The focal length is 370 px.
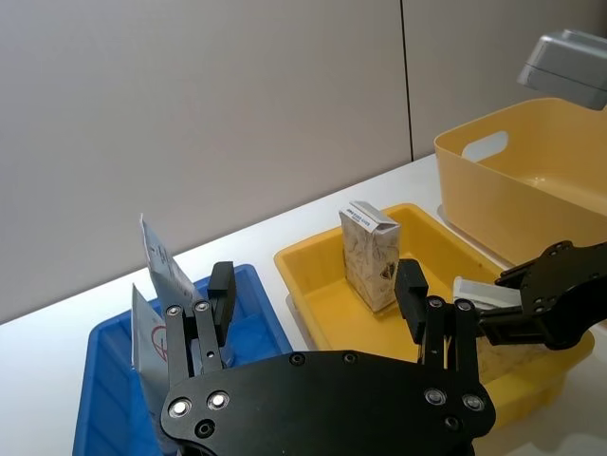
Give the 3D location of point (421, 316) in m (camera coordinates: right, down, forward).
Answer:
(0.051, 0.037, 0.158)

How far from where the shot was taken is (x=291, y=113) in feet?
1.895

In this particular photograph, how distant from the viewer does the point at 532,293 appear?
0.224 meters

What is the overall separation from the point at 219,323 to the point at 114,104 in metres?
0.412

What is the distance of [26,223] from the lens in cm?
46.7

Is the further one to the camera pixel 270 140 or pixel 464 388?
pixel 270 140

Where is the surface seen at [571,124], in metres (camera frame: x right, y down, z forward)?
(0.355, -0.137, 0.487)

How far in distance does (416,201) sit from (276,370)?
53.8cm

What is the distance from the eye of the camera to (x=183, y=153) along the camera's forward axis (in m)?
0.525

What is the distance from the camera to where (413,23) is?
60.9 centimetres

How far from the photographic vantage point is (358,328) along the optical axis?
16.04 inches

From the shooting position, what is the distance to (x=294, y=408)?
0.110 metres

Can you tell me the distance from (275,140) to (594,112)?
423 millimetres

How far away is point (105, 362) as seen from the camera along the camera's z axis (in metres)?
0.389

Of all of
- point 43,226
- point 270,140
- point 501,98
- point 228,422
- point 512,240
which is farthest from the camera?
point 501,98

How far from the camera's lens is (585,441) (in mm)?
288

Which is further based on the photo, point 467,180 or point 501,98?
point 501,98

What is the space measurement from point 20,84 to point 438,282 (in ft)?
1.722

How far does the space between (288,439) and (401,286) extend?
0.096 metres

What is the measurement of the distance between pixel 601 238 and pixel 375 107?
419mm

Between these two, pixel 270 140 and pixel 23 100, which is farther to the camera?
pixel 270 140

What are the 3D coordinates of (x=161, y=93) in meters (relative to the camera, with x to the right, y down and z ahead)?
(-0.182, -0.175, 0.479)

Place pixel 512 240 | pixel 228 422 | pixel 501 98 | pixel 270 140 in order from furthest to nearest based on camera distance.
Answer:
1. pixel 501 98
2. pixel 270 140
3. pixel 512 240
4. pixel 228 422
